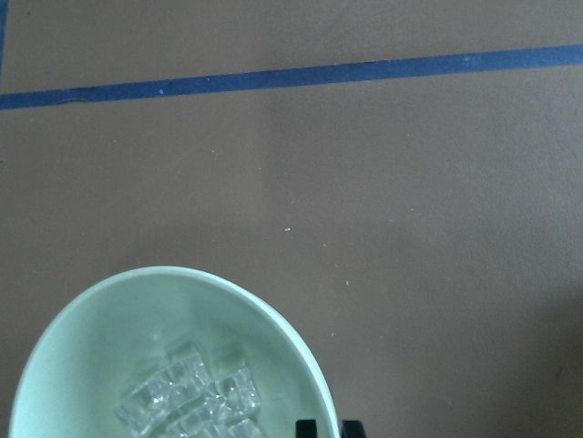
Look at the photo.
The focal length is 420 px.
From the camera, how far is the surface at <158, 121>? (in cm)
23.8 centimetres.
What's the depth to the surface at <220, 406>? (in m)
0.204 metres.
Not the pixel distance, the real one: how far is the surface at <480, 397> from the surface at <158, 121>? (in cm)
21.6 centimetres.
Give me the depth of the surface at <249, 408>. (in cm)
20.3 centimetres.
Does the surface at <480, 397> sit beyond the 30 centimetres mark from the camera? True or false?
False.
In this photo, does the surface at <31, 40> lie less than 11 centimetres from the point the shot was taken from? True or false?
False.
